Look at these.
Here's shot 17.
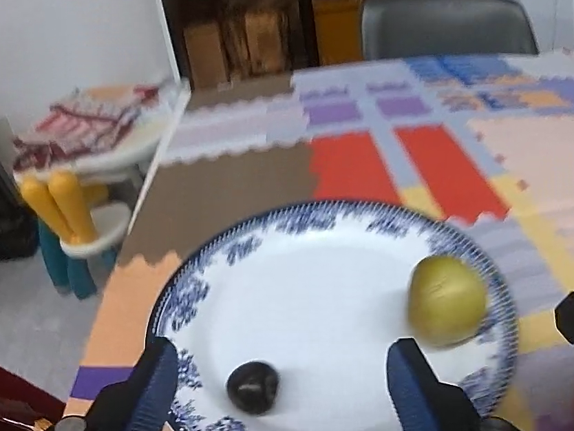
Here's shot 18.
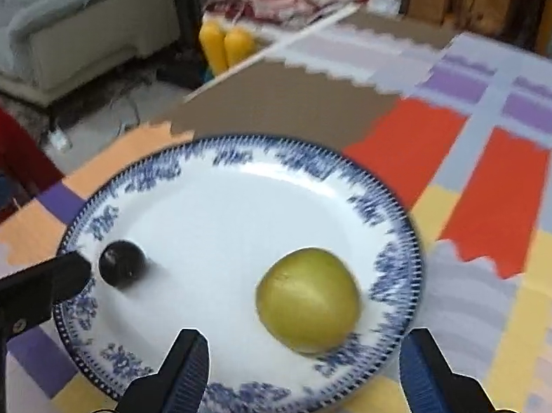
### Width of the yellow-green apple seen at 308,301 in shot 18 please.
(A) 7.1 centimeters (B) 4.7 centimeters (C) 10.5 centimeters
B

